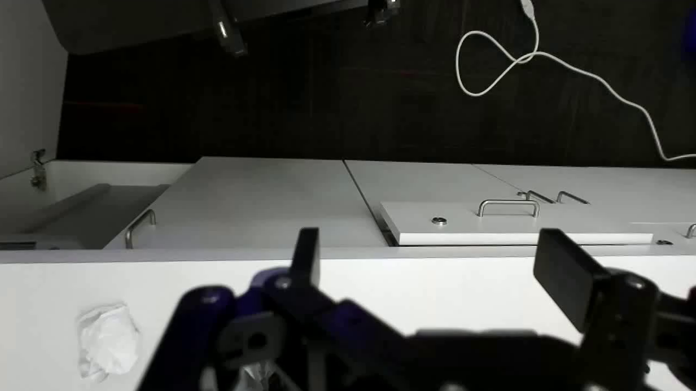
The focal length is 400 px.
Between the point at (25, 109) and the point at (296, 108), the object deeper in the scene is the point at (296, 108).
Between the point at (232, 148) and the point at (493, 250), the object deeper in the scene is the point at (232, 148).
Between the point at (599, 52) and the point at (288, 252), the object deeper in the scene is the point at (599, 52).
The camera sees the point at (387, 131) at a depth of 1.41 meters.
